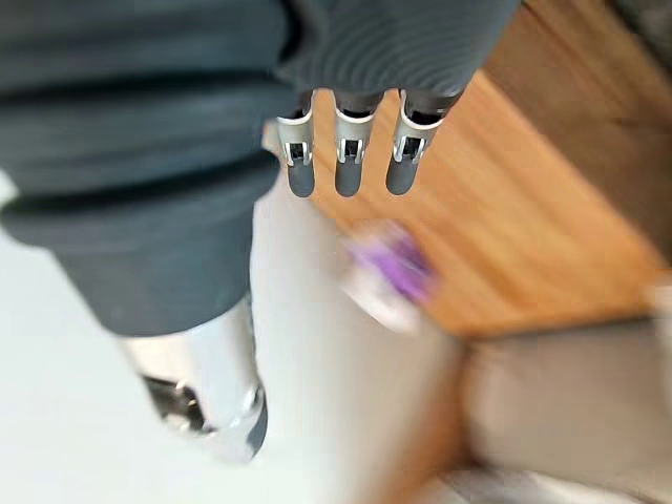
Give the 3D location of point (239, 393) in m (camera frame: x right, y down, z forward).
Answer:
(-0.026, 0.038, 0.094)

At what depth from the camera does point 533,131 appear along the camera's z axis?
31.6 cm

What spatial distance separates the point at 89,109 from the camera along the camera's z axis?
1.63 inches

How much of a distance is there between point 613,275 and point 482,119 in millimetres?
245

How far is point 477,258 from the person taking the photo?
47.6 cm

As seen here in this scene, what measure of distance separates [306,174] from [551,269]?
402 millimetres

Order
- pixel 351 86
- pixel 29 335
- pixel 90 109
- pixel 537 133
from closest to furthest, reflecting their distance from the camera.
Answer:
pixel 90 109 < pixel 351 86 < pixel 537 133 < pixel 29 335

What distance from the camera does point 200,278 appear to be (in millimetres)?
66

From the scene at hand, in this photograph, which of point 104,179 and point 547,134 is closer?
point 104,179

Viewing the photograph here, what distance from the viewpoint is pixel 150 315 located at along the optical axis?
66 mm

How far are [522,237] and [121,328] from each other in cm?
45.3

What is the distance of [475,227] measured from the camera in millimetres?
439

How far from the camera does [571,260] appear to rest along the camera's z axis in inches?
15.37

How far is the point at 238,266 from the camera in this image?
7.3 cm

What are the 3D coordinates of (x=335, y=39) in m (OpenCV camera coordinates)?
(0.001, -0.037, 0.053)

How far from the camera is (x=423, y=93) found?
4.05 inches

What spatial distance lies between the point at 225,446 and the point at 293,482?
1.482 ft

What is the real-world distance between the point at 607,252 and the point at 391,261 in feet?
0.865

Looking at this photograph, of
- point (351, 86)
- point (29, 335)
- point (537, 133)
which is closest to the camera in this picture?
point (351, 86)

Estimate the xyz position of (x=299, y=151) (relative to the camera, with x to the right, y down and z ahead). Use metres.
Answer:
(-0.013, -0.052, 0.147)

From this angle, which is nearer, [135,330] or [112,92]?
[112,92]
